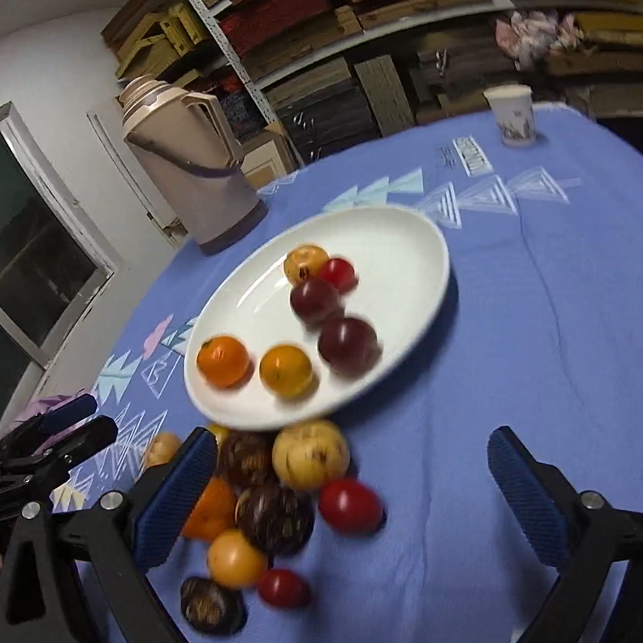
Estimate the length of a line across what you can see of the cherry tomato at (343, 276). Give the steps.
Actual size ~ 3.3 cm
Edges: (325, 262), (355, 285)
Size in the image = sqrt((355 - 325)**2 + (285 - 262)**2) = 38 px
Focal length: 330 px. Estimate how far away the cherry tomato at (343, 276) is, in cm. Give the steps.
Depth = focal length * actual size / size in the image = 330 * 3.3 / 38 = 28.7 cm
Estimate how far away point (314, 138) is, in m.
1.30
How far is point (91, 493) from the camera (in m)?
0.28
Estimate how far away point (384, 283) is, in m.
0.28
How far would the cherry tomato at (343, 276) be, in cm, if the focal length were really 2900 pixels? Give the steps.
Depth = focal length * actual size / size in the image = 2900 * 3.3 / 38 = 251.8 cm
